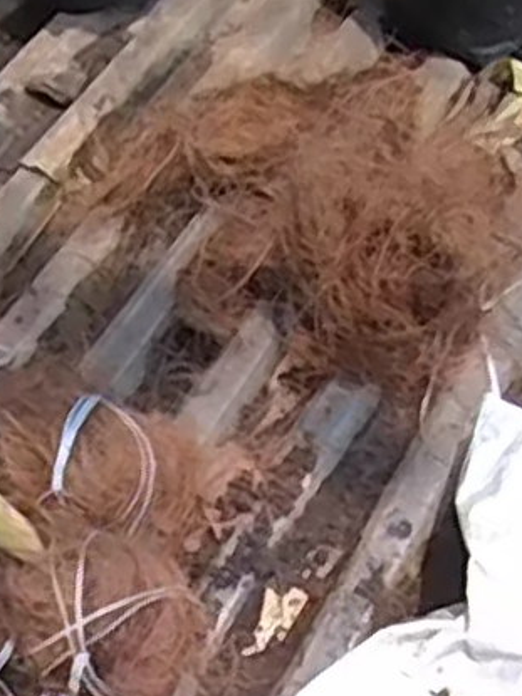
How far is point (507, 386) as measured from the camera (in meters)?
0.784

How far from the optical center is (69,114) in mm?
965

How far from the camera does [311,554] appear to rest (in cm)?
75.0

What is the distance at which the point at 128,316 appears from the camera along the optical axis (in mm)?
829

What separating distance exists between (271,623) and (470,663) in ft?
0.617

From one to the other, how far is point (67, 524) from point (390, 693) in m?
0.218

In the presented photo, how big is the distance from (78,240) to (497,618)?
0.467 metres

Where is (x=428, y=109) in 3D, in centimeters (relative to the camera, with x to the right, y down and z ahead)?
(13.3, -18.9, 87.9)

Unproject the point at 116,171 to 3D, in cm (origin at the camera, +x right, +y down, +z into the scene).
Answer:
(-11.1, -13.7, 88.4)

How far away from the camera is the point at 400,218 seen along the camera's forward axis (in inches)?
26.97

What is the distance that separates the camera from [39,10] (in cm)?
103.2

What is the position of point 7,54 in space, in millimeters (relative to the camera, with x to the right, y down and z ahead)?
(-227, -265, 1037)

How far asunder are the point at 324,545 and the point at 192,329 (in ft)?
0.578

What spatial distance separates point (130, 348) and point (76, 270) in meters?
0.088

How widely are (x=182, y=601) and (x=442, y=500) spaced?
0.619 ft

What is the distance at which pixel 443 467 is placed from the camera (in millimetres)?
762

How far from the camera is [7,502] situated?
67.6cm

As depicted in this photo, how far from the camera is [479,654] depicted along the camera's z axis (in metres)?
0.577
